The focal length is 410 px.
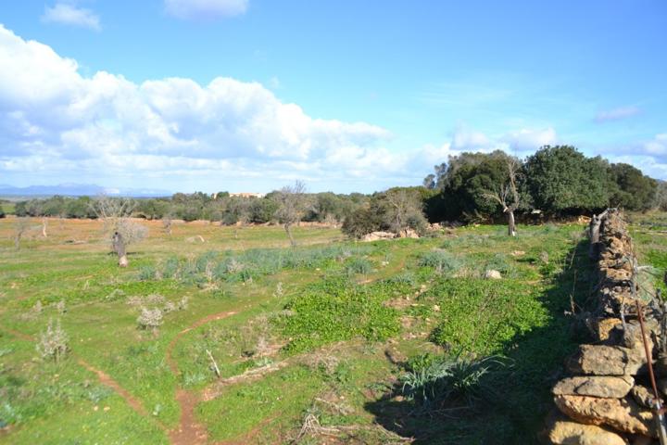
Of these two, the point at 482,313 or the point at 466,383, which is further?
the point at 482,313

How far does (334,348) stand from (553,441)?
664cm

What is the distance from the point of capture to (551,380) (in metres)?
7.11

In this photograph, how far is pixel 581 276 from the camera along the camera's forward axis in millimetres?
14453

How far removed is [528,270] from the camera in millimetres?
16375

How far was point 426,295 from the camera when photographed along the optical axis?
46.5 ft

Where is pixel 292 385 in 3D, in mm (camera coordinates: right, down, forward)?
(-904, 3566, 9047)

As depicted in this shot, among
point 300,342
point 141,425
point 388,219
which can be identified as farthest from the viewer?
point 388,219

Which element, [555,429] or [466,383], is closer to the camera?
[555,429]

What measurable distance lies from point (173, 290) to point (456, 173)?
113 ft

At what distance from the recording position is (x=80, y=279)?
2097 cm

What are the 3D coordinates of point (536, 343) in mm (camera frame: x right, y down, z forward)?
(4607, 2739, 9344)

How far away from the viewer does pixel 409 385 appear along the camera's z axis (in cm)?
830

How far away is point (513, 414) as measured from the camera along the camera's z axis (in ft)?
21.7

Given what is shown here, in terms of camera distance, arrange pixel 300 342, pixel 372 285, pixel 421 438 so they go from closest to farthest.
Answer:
pixel 421 438, pixel 300 342, pixel 372 285

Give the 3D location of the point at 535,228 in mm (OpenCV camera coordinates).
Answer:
(16212, 482, 33031)

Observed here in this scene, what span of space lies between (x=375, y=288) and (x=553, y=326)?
6755 mm

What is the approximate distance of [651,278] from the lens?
11742 mm

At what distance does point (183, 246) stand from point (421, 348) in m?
35.0

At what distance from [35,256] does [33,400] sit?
30.0 meters

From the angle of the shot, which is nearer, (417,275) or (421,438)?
(421,438)

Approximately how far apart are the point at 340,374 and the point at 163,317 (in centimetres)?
764

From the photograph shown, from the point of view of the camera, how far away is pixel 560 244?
72.5 ft
